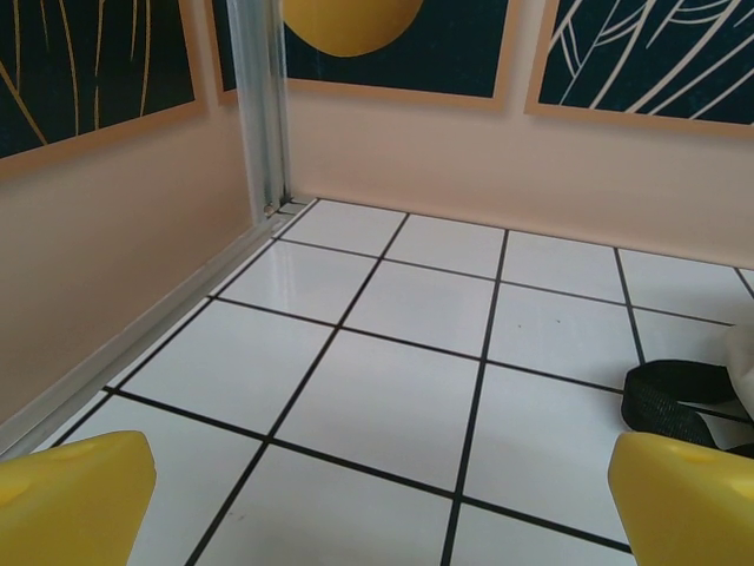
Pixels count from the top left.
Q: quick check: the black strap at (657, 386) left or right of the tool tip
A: right
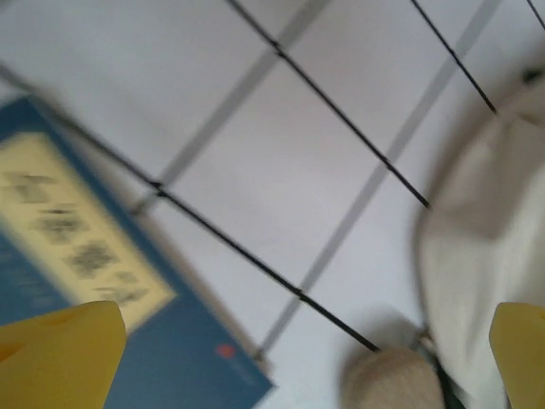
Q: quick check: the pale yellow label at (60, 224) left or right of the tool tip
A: left
